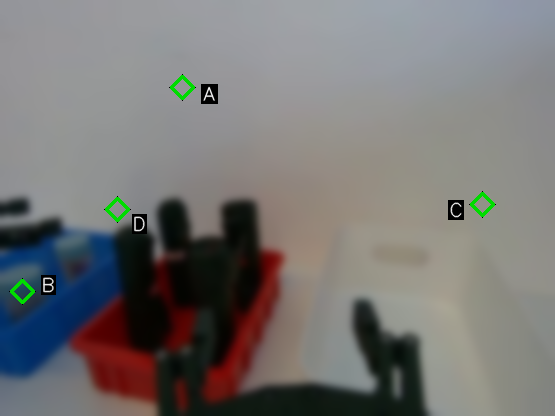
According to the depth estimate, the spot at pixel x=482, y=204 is 0.497 m from the camera.
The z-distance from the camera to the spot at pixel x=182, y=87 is 0.561 m.
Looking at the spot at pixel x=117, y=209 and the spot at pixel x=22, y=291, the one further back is the spot at pixel x=117, y=209.
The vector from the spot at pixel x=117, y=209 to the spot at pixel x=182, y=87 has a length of 0.309 m.
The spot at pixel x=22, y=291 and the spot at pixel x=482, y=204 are 0.650 m apart.
